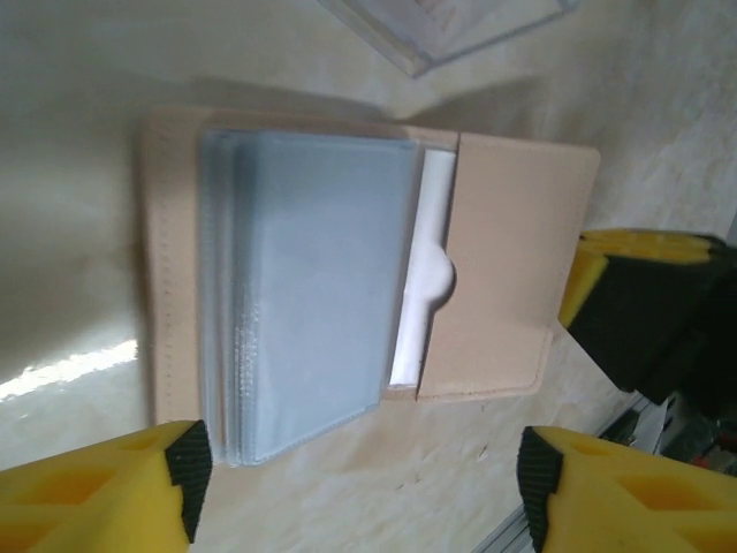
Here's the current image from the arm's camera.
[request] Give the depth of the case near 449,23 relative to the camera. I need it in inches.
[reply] 4.9 inches
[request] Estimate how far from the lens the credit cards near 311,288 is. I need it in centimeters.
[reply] 12.8 centimeters
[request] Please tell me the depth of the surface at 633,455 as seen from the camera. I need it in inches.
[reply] 3.0 inches
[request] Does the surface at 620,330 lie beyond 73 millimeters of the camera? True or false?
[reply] true
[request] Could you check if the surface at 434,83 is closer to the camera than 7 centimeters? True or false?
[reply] false
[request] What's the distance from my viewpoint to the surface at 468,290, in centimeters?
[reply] 16.9 centimeters
